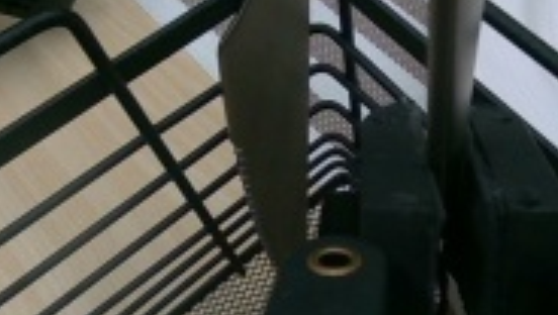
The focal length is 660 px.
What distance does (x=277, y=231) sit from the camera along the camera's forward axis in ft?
0.569

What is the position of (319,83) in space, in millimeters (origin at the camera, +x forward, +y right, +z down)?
(270, 18, -31)

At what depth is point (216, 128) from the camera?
0.265 m

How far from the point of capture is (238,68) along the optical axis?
13.6 centimetres

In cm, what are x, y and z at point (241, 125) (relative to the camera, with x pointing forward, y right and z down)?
(14.3, -0.7, -0.7)

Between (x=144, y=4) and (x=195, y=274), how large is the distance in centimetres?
13.6

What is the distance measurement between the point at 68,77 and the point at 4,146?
7.11 inches

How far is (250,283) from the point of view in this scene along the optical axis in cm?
23.4

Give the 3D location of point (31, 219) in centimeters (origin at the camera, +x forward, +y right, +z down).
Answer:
(13.6, -4.6, 1.2)

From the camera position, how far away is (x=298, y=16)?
131 mm

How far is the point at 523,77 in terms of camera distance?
0.222 metres

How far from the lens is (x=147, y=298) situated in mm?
227

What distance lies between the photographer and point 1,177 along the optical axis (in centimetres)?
26.9

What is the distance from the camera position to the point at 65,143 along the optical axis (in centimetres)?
27.3
